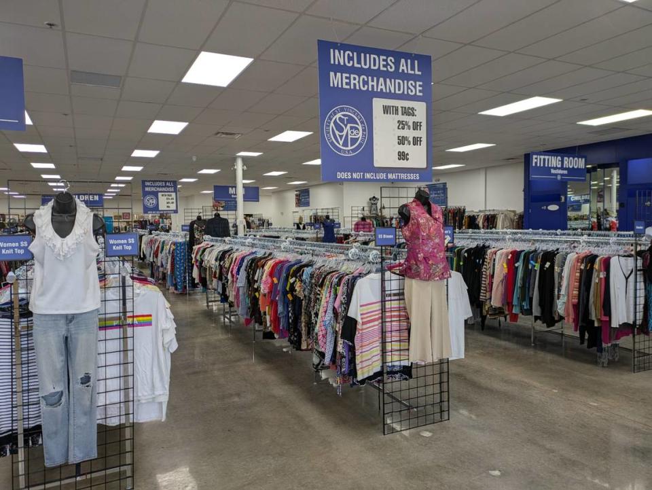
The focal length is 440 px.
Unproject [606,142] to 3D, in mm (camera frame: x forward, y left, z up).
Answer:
(11273, -7116, 2598)

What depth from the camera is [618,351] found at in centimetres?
518

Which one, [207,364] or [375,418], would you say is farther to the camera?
[207,364]

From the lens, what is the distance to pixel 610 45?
486 cm

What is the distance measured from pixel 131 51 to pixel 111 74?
835 mm

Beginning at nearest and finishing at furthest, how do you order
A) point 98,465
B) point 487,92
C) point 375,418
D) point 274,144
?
point 98,465
point 375,418
point 487,92
point 274,144

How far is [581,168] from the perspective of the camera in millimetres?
8633

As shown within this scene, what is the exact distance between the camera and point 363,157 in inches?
134

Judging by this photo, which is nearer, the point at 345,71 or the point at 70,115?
the point at 345,71

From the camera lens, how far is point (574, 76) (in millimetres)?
5918

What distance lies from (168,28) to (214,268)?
11.1 feet

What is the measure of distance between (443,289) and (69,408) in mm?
2648

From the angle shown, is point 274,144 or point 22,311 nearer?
point 22,311

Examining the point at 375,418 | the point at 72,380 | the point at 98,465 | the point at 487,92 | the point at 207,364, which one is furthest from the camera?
the point at 487,92

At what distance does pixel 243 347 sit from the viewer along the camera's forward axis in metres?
5.97

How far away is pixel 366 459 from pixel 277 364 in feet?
7.43

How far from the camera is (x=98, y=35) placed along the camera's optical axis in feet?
13.8

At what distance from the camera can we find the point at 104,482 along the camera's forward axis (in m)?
2.87

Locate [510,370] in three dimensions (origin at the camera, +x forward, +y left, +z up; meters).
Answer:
(4.86, -2.01, -1.37)

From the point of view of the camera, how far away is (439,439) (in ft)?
11.2

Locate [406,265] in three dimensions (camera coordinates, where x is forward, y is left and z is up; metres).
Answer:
(3.47, -0.63, -0.16)

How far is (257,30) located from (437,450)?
3.96 m

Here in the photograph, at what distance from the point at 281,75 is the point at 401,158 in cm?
271
